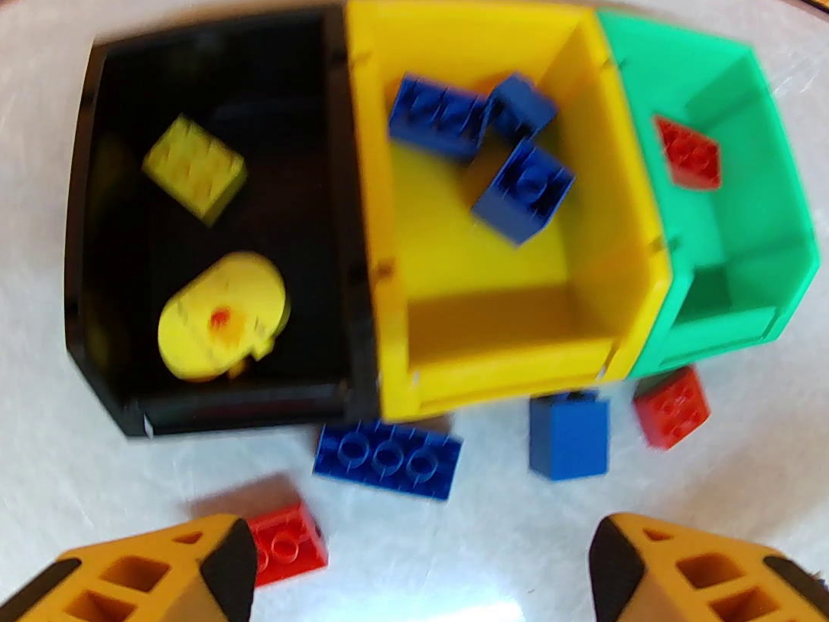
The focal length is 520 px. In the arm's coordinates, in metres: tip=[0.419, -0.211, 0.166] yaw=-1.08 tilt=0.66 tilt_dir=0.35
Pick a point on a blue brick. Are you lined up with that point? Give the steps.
Blue brick: pixel (380, 454)
Where the gripper would land, going straight down: (350, 437)
Gap right in the image: about 0.015 m
Gap up in the image: about -0.009 m
Image right, in the arm's axes = (cos(yaw), sin(yaw)) = (cos(-1.08), sin(-1.08)) = (0.471, -0.882)
Image up, in the arm's axes = (-sin(yaw), cos(yaw)) = (0.882, 0.471)
Move = gap right * image right + gap up * image up = 0.015 * (0.471, -0.882) + (-0.009) * (0.882, 0.471) = (-0.001, -0.017) m
Goal = tip + move = (0.419, -0.211) + (-0.001, -0.017) = (0.418, -0.228) m
Length of the move = sqrt((-0.001)^2 + (-0.017)^2) = 0.017 m
Lined up (within 0.02 m)? 0.017 < 0.02, so yes
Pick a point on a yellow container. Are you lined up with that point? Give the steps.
Yellow container: pixel (479, 318)
Where the gripper would land, going straight down: (350, 437)
Gap right in the image: about 0.065 m
Gap up in the image: about 0.056 m
Image right, in the arm's axes = (cos(yaw), sin(yaw)) = (cos(-1.08), sin(-1.08)) = (0.471, -0.882)
Image up, in the arm's axes = (-sin(yaw), cos(yaw)) = (0.882, 0.471)
Move = gap right * image right + gap up * image up = 0.065 * (0.471, -0.882) + 0.056 * (0.882, 0.471) = (0.080, -0.031) m
Goal = tip + move = (0.419, -0.211) + (0.080, -0.031) = (0.499, -0.242) m
Length of the move = sqrt(0.080^2 + (-0.031)^2) = 0.086 m
Lined up (within 0.02 m)? 0.086 >= 0.02, so no
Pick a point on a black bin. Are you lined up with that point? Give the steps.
Black bin: pixel (264, 82)
Where the gripper would land, going straight down: (350, 437)
Gap right in the image: about -0.048 m
Gap up in the image: about 0.170 m
Image right, in the arm's axes = (cos(yaw), sin(yaw)) = (cos(-1.08), sin(-1.08)) = (0.471, -0.882)
Image up, in the arm's axes = (-sin(yaw), cos(yaw)) = (0.882, 0.471)
Move = gap right * image right + gap up * image up = -0.048 * (0.471, -0.882) + 0.170 * (0.882, 0.471) = (0.127, 0.122) m
Goal = tip + move = (0.419, -0.211) + (0.127, 0.122) = (0.546, -0.089) m
Length of the move = sqrt(0.127^2 + 0.122^2) = 0.176 m
Lined up (within 0.02 m)? 0.176 >= 0.02, so no
